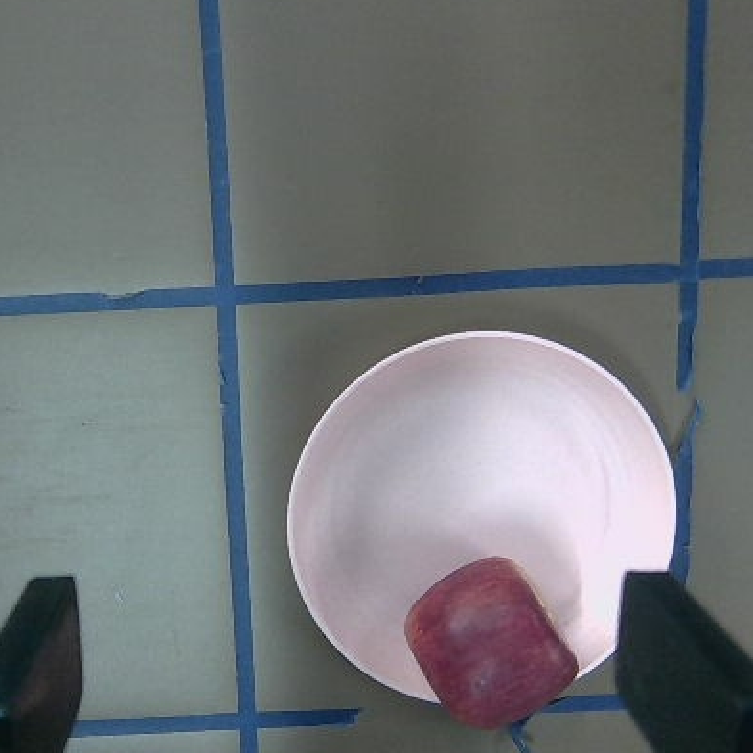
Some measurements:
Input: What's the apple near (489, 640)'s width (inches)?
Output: Roughly 2.6 in.
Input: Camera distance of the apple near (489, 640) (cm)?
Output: It's 42.0 cm away.
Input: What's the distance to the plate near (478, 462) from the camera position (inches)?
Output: 18.6 in, roughly.
